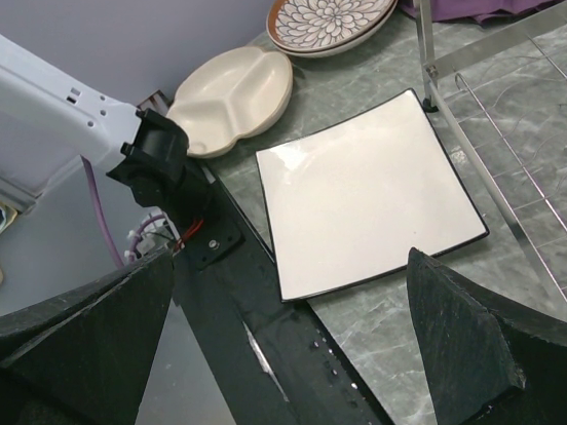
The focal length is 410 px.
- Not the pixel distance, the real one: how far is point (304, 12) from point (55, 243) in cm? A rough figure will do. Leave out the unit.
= 54
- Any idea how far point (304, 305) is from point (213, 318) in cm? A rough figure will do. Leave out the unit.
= 11
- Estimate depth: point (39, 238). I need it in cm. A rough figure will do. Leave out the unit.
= 66
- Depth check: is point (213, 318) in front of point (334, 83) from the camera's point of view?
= yes
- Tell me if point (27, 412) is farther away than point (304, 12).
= no
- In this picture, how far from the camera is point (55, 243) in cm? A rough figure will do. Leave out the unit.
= 64
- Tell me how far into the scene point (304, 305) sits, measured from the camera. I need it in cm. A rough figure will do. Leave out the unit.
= 43
